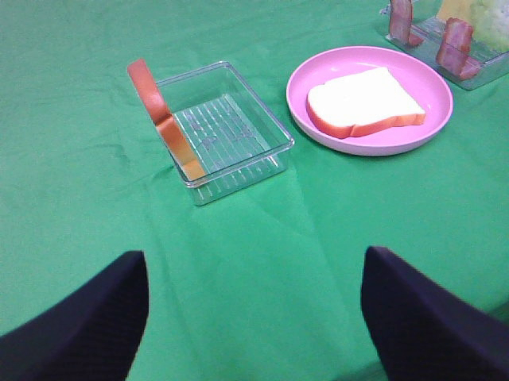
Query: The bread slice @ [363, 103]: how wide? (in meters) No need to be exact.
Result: 0.13m.
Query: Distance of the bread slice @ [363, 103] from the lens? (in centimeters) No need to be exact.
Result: 51cm.
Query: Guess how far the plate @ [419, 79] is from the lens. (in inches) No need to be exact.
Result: 22in.
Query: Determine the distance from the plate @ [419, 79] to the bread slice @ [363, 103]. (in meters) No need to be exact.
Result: 0.10m.
